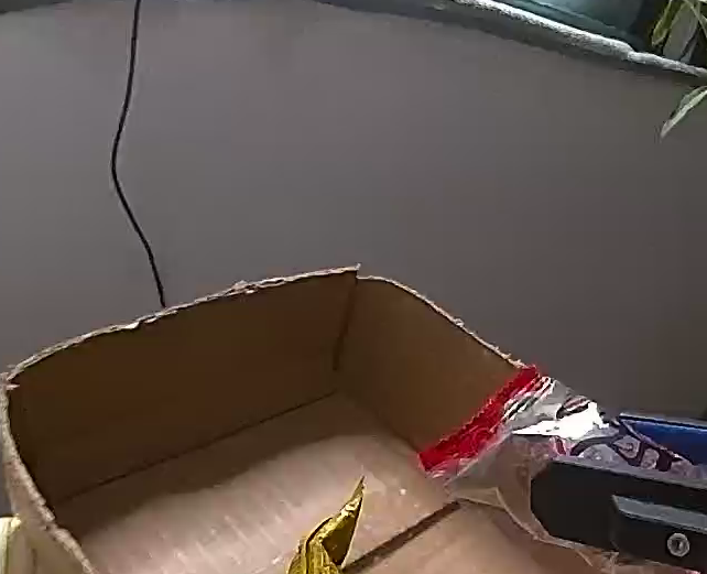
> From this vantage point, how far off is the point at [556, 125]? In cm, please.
Approx. 56.7 cm.
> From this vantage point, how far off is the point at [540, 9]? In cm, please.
Approx. 57.5 cm.
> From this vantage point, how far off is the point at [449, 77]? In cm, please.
Approx. 51.8 cm.
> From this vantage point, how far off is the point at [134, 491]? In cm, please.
Approx. 22.8 cm.
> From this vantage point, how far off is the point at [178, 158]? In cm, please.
Approx. 47.7 cm.
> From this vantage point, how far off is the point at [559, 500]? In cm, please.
Approx. 13.6 cm.
